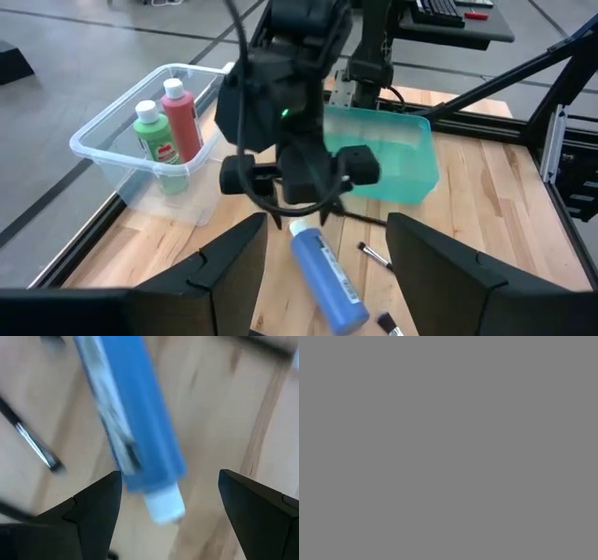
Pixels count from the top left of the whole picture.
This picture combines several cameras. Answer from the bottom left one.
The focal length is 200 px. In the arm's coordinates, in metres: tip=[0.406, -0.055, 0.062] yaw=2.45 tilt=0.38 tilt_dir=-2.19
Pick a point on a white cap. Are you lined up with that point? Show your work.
White cap: at (163, 507)
Going straight down, the gripper lands at: (172, 476)
Gap right in the picture ≈ -0.006 m
Gap up in the picture ≈ -0.023 m
Picture right, in the arm's axes = (cos(yaw), sin(yaw)) = (cos(2.45), sin(2.45)) = (-0.770, 0.638)
Picture up, in the arm's axes = (-sin(yaw), cos(yaw)) = (-0.638, -0.770)
Move = gap right × picture right + gap up × picture up = -0.006 × (-0.770, 0.638) + (-0.023) × (-0.638, -0.770) = (0.019, 0.014) m
Target = tip + move = (0.406, -0.055) + (0.019, 0.014) = (0.425, -0.041) m
Length of the move = √(0.019² + 0.014²) = 0.024 m
Lined up (within 0.02 m)? 0.024 ≥ 0.02, so no
